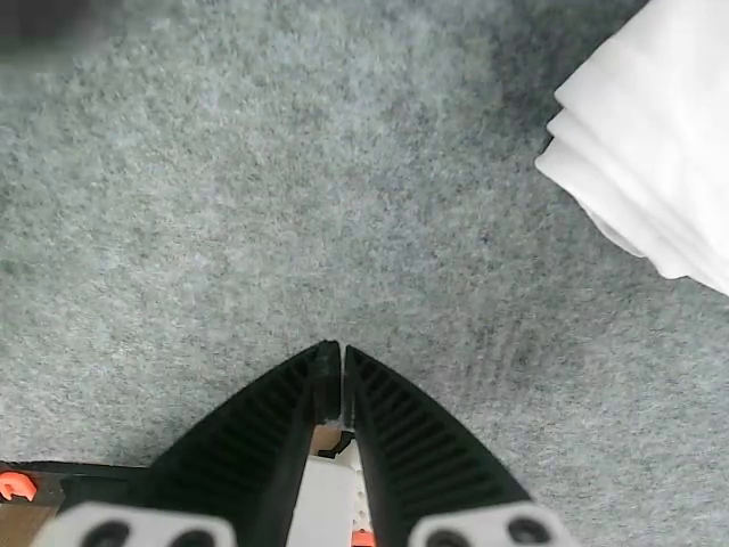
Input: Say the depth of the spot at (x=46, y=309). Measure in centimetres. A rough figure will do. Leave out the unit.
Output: 22
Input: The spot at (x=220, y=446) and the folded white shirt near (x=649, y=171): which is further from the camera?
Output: folded white shirt near (x=649, y=171)
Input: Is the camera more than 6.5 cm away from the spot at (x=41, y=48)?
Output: yes
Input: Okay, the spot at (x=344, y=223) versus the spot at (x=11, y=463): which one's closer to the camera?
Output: spot at (x=344, y=223)
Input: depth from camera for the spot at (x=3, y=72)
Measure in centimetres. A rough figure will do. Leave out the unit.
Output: 16
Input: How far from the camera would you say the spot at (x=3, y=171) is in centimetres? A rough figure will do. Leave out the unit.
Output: 19
